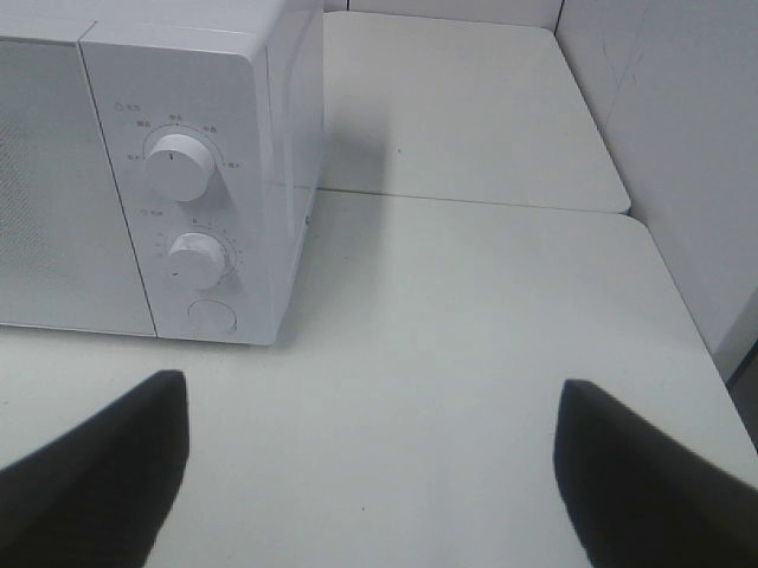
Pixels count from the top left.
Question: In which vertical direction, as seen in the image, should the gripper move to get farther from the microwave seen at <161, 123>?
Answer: down

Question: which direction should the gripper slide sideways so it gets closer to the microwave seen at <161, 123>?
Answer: left

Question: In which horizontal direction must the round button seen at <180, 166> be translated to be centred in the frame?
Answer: right

